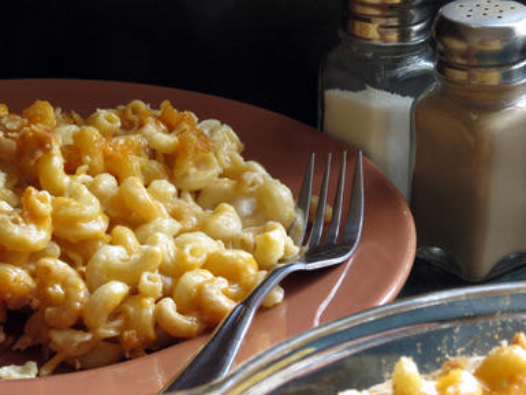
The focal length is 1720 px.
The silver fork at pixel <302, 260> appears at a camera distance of 74.5 centimeters.
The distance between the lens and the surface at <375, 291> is 72.6 centimeters.
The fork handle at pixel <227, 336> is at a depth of 68.1 centimeters.
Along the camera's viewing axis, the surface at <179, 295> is 72.6 centimeters out.
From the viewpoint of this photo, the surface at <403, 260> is 75.1 centimeters away.
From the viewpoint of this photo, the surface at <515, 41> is 77.7 centimeters away.
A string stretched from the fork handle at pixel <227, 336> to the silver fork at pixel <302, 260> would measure 7.8 centimeters.
